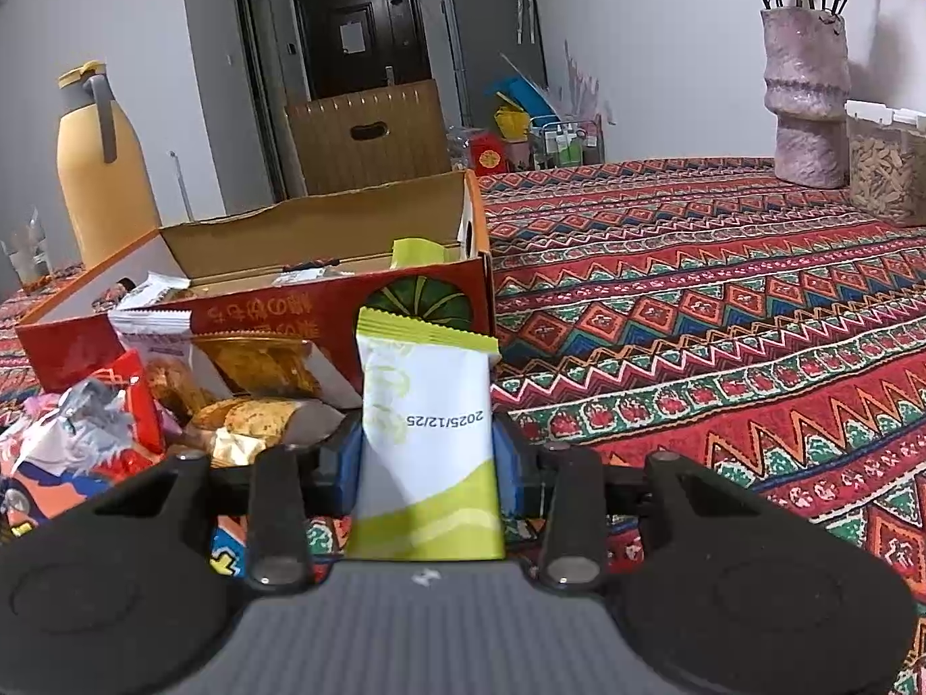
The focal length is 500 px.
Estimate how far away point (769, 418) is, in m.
0.189
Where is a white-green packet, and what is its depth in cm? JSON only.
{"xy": [428, 483], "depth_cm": 11.0}
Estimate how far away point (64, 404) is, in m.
0.157
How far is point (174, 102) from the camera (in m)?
2.492
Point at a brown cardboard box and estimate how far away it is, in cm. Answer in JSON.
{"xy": [233, 257], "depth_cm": 47.9}
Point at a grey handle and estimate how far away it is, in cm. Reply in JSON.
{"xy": [98, 83], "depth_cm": 51.5}
